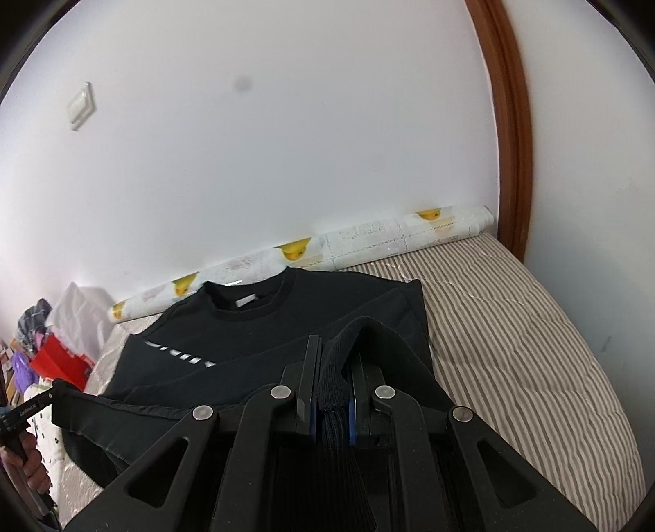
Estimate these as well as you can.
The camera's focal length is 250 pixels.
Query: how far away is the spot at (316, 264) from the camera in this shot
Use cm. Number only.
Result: 44
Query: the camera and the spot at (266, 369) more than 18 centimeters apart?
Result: yes
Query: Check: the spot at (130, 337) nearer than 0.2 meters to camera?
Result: no
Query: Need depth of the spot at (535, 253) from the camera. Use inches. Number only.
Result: 17
